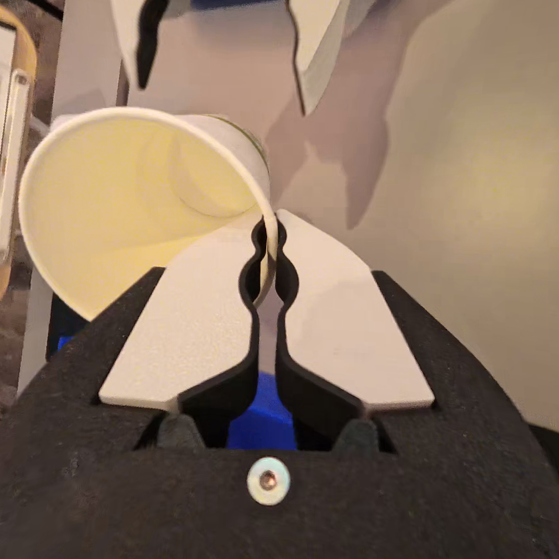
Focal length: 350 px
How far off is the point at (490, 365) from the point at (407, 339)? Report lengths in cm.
27.9
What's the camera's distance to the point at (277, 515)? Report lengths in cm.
5.1
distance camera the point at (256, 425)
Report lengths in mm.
333
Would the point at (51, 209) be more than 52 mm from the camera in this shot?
yes
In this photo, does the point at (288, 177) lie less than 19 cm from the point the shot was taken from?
no
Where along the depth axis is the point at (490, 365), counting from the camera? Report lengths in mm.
309
